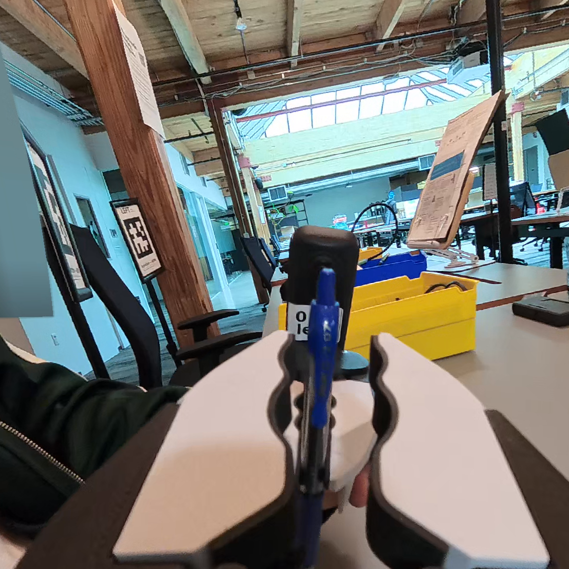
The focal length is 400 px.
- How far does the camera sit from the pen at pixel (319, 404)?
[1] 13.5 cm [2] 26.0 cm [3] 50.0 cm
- 1
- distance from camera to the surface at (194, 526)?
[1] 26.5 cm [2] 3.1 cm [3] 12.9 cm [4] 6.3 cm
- 4
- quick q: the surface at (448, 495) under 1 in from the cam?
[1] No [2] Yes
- 1
